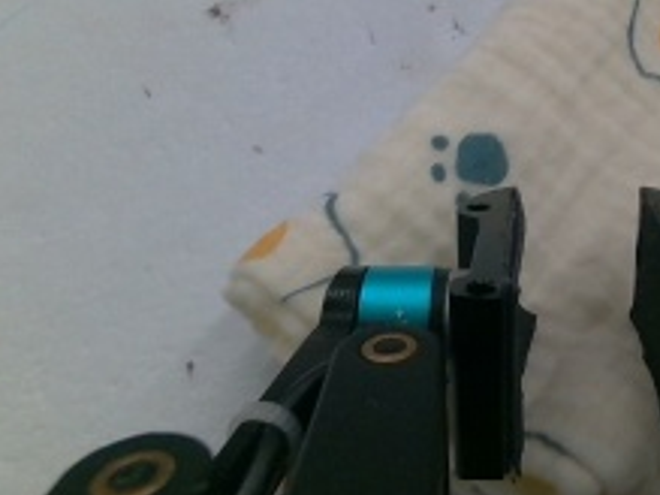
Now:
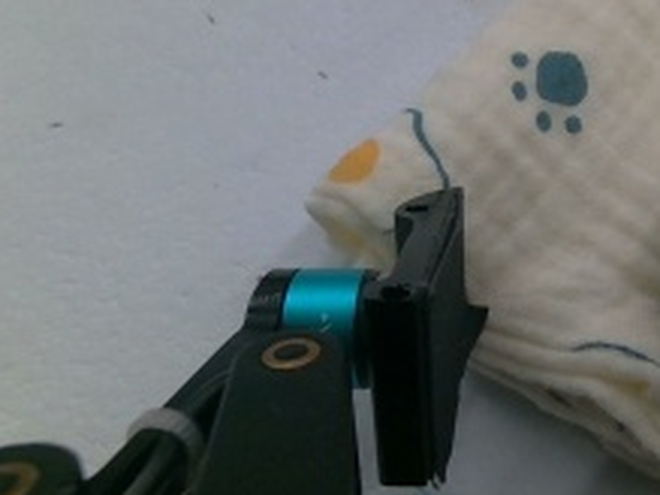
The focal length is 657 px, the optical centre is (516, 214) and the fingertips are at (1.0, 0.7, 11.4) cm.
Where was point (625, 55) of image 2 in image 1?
[546, 135]
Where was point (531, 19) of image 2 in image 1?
[453, 101]
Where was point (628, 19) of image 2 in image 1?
[549, 99]
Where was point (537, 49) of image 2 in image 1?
[458, 131]
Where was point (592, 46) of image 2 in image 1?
[513, 126]
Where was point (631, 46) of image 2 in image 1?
[552, 126]
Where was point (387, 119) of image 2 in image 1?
[315, 196]
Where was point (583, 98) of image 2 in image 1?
[503, 177]
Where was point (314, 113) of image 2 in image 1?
[248, 189]
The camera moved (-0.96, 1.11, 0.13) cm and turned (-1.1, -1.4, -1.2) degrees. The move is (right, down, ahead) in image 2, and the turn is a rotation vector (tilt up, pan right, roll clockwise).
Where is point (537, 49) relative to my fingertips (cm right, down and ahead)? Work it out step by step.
Match in image 1: (458, 131)
Lens distortion: small
Corrected for the turn = (458, 131) rotated by (1.1, 1.4, 1.2) degrees = (476, 117)
Disparity in y = 117 - 49 = 68 px
Pixels from centre = 117 - 214 = -97 px
Depth = (focal length * move down - pixels from centre * move ahead) / disparity = (657 * 1.11 - (-97) * 0.13) / 68 = (729.27 - (-12.61)) / 68 = 741.88 / 68 = 10.9 cm
Right of the camera = (x - centre x) * depth / focal length = (537 - 516) * 10.9 / 657 = 0.3 cm
Down from the camera = (y - centre y) * depth / focal length = (49 - 214) * 10.9 / 657 = -2.7 cm
From the fingertips = (right, down, depth) - fingertips = (0.3, -2.7, 10.9) - (1.0, 0.7, 11.4) = (-0.7, -3.4, -0.5) cm
If I closed now, would that point be between the fingertips? no
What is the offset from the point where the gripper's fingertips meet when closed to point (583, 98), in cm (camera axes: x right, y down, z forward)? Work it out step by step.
Match in image 1: (503, 177)
Lens distortion: small
Corrected for the turn = (503, 177) rotated by (1.1, 1.4, 1.2) degrees = (520, 164)
Disparity in y = 164 - 98 = 66 px
Pixels from centre = 164 - 214 = -50 px
Depth = (focal length * move down - pixels from centre * move ahead) / disparity = (657 * 1.11 - (-50) * 0.13) / 66 = (729.27 - (-6.5)) / 66 = 735.77 / 66 = 11.1 cm
Right of the camera = (x - centre x) * depth / focal length = (583 - 516) * 11.1 / 657 = 1.1 cm
Down from the camera = (y - centre y) * depth / focal length = (98 - 214) * 11.1 / 657 = -2.0 cm
From the fingertips = (right, down, depth) - fingertips = (1.1, -2.0, 11.1) - (1.0, 0.7, 11.4) = (0.1, -2.7, -0.3) cm
If I closed now, would that point be between the fingertips? no
